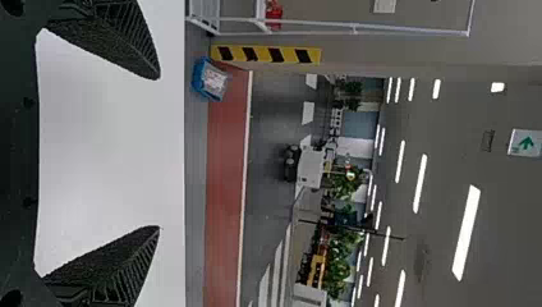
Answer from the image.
| the spot at pixel (309,114)/the spot at pixel (419,74) farther from lens | The spot at pixel (309,114). |
| the spot at pixel (518,225) depth | 2.6 meters. |
| camera range to the spot at pixel (403,151) | 7.8 meters. |
| the spot at pixel (408,100) depth | 8.0 meters. |
| distance the spot at pixel (408,100) to the spot at pixel (235,47) | 7.4 meters. |
| the spot at pixel (235,47) distance to camera | 2.0 meters. |
